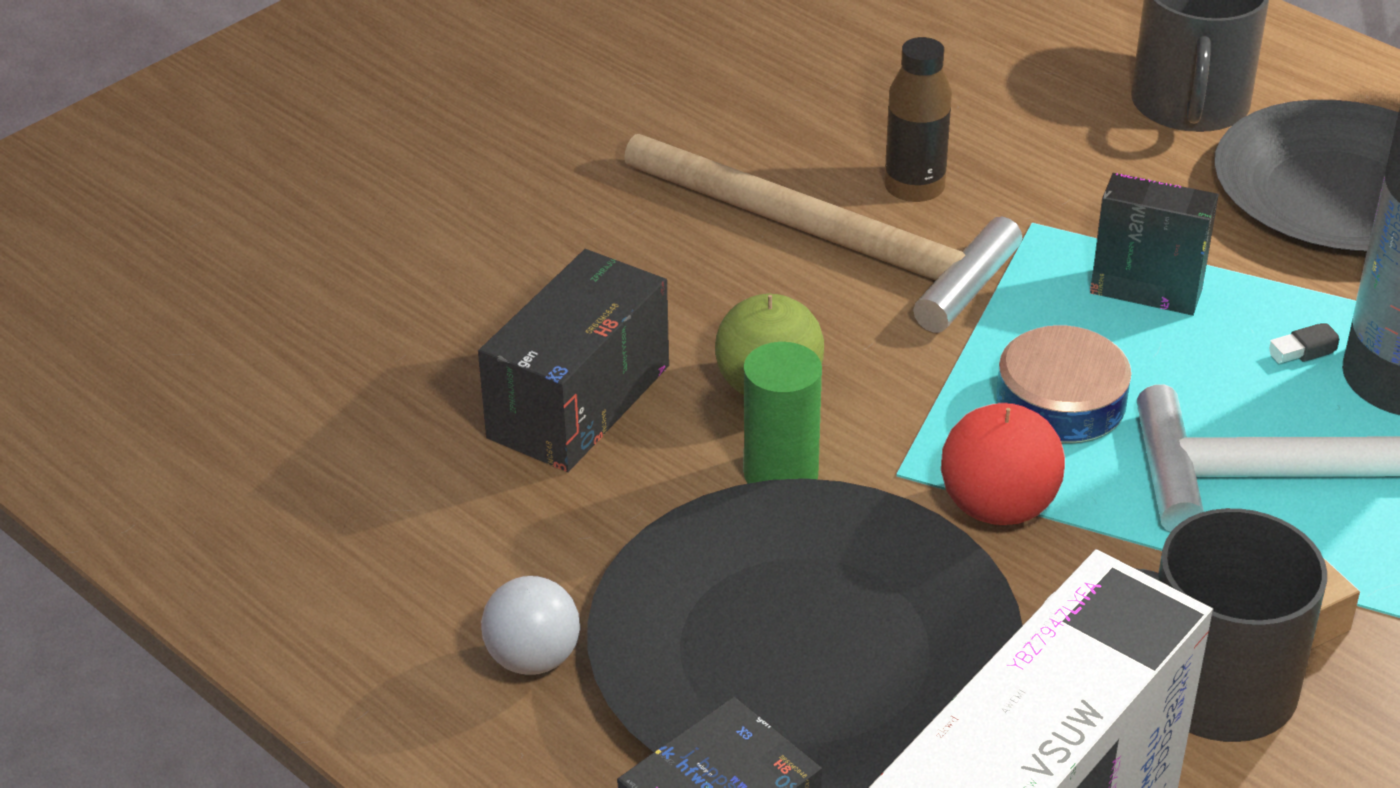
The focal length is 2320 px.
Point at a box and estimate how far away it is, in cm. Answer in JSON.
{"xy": [1153, 243], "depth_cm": 156.4}
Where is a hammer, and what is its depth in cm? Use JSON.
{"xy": [1242, 456], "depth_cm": 145.1}
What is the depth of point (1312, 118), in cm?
174.3
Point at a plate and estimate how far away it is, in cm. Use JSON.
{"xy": [799, 619], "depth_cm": 137.7}
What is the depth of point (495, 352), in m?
1.454
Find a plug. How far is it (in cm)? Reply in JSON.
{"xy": [1305, 343], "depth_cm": 154.2}
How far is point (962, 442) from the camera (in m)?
1.407
